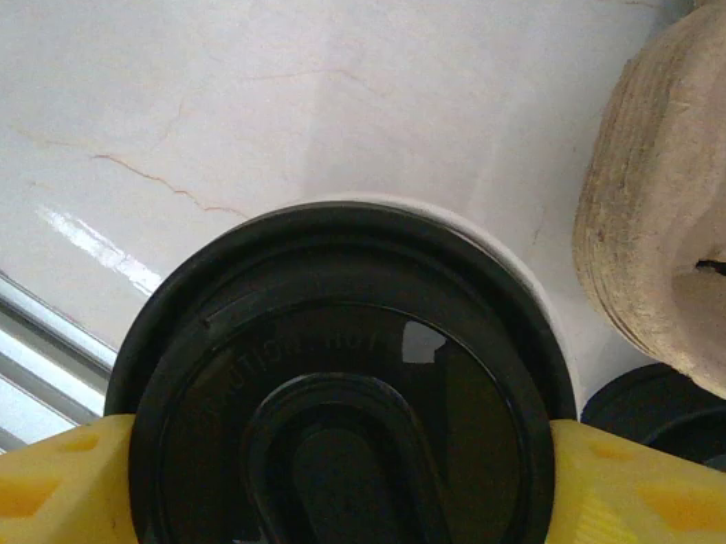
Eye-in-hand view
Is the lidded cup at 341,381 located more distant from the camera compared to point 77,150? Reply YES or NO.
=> NO.
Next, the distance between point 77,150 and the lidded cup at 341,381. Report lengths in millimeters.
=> Roughly 178 mm.
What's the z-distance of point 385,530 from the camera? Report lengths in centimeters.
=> Roughly 8.0 cm.
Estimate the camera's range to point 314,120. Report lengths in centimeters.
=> Roughly 20.5 cm.
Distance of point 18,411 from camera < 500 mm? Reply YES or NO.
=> YES.
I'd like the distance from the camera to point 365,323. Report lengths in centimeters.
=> Roughly 8.3 cm.
